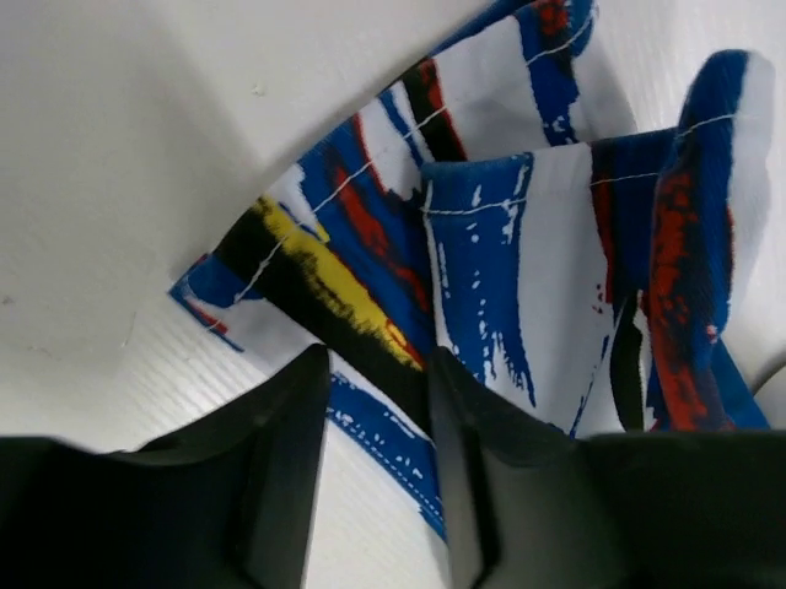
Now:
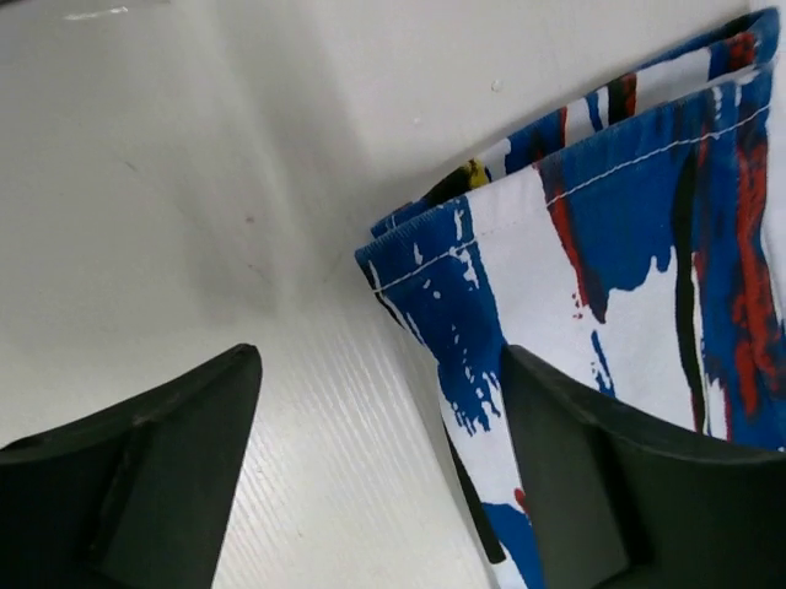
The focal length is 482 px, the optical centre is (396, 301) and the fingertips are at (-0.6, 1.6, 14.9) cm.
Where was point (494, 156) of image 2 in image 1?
[286, 187]
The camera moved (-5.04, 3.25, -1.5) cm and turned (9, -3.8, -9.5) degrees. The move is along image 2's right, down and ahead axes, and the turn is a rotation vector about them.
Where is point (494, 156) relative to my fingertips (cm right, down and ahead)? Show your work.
In image 1: (286, 187)
Lens distortion: small
With the camera's turn undone = (286, 187) rotated by (-9, 3.8, 9.5) degrees = (335, 252)
Disparity in x = 335 - 494 = -159 px
Pixels from centre = 335 - 396 = -61 px
Depth = (focal length · move right - pixels from centre · move ahead) / disparity = (482 · (-5.04) - (-61) · (-1.5)) / (-159) = (-2429.28 - 91.5) / (-159) = -2520.78 / (-159) = 15.9 cm
Right of the camera = (x - centre x) · depth / focal length = (494 - 396) · 15.9 / 482 = 3.2 cm
Down from the camera = (y - centre y) · depth / focal length = (156 - 301) · 15.9 / 482 = -4.8 cm
From the fingertips = (right, down, depth) - fingertips = (3.2, -4.8, 15.9) - (-0.6, 1.6, 14.9) = (3.8, -6.4, 1.0) cm
If I closed now, would that point be between the fingertips? no
